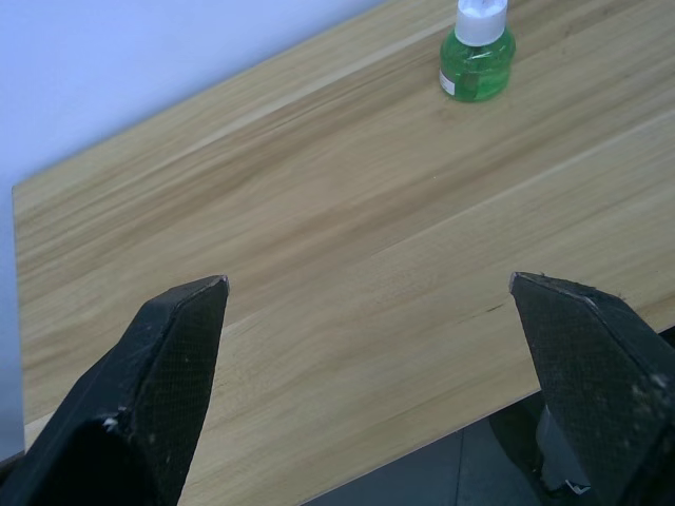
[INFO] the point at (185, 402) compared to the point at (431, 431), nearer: the point at (185, 402)
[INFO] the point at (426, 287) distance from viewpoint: 9.3 inches
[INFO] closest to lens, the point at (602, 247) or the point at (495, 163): the point at (602, 247)
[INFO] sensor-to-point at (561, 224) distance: 9.2 inches
